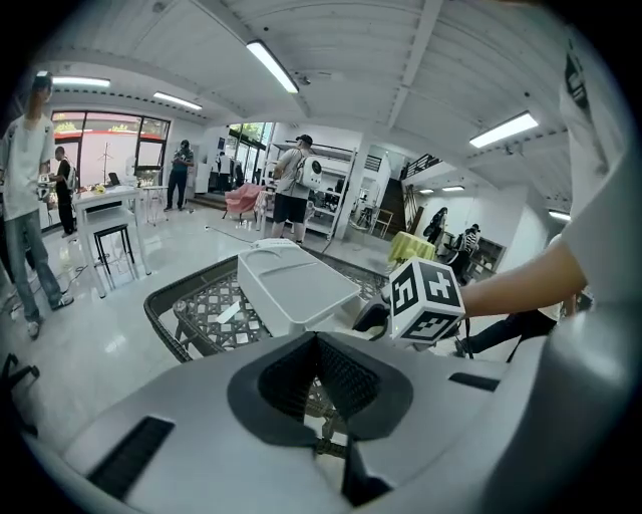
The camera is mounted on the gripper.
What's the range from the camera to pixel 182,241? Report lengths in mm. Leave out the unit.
1728

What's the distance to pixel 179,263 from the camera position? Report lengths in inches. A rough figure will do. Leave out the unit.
52

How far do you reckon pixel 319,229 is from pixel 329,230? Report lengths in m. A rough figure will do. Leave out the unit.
0.23

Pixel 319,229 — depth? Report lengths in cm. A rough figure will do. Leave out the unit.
328

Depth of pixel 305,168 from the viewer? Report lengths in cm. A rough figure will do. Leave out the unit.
166

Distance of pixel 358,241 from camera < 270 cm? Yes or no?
No

